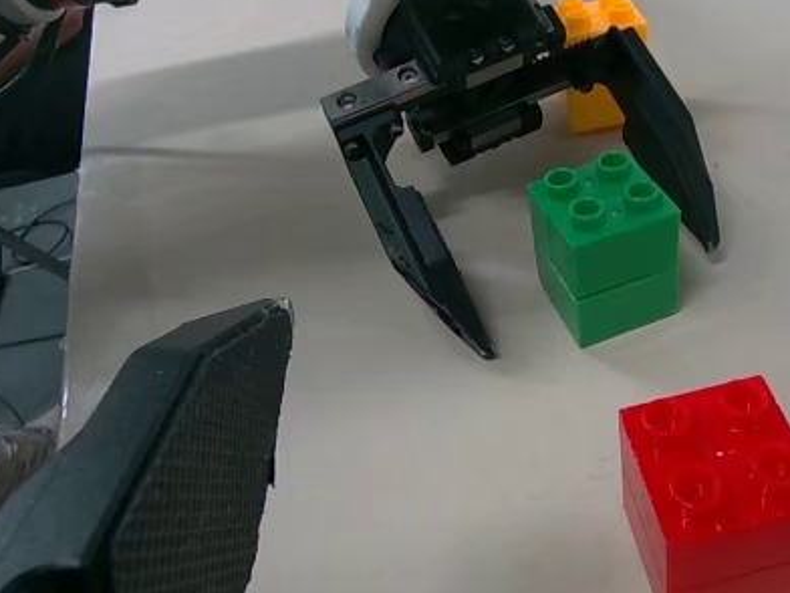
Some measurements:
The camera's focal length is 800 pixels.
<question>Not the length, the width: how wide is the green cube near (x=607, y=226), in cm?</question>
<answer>Approximately 3.7 cm</answer>
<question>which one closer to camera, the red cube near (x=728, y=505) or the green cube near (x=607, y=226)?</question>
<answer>The red cube</answer>
